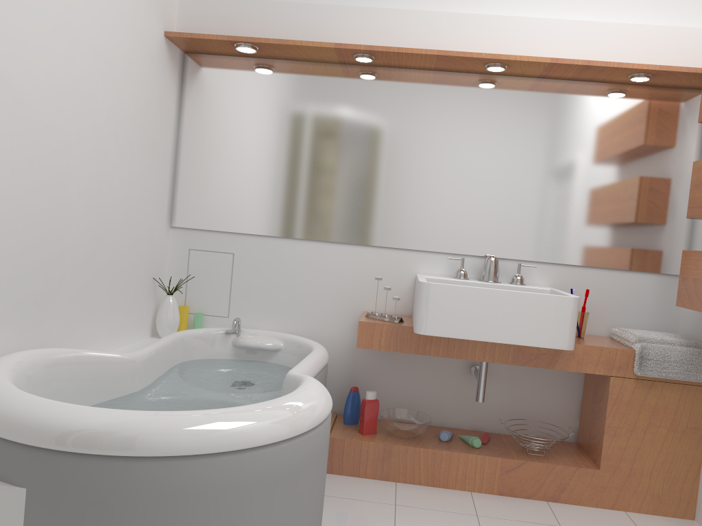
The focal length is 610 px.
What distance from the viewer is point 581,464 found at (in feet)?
8.84

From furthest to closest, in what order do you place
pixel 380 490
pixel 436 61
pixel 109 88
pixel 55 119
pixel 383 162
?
1. pixel 383 162
2. pixel 436 61
3. pixel 380 490
4. pixel 109 88
5. pixel 55 119

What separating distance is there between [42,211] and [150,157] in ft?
2.82

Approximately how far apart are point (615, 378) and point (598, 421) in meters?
0.24

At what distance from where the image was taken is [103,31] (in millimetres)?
2290

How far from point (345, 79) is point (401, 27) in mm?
367

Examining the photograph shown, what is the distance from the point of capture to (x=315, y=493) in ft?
5.35

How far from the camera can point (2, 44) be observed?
1.74 meters

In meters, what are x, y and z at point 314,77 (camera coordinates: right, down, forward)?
(-0.18, -0.93, 3.04)

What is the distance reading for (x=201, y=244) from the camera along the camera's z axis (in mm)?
3129

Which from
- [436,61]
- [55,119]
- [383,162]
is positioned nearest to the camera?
[55,119]

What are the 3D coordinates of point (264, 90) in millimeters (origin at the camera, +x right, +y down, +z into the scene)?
(-437, -868, 3060)

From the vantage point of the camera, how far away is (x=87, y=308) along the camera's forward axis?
2371 millimetres

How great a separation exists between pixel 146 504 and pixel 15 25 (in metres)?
1.42

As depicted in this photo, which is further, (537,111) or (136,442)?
(537,111)

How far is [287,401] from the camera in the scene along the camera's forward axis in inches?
61.3

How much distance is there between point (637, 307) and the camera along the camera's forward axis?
2.95 m

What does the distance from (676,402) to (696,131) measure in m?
1.28

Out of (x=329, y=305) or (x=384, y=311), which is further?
(x=329, y=305)

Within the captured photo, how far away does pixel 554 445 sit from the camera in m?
2.79

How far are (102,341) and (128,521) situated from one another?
1.37m

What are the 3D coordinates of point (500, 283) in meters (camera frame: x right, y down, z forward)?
(0.72, 0.10, 2.90)
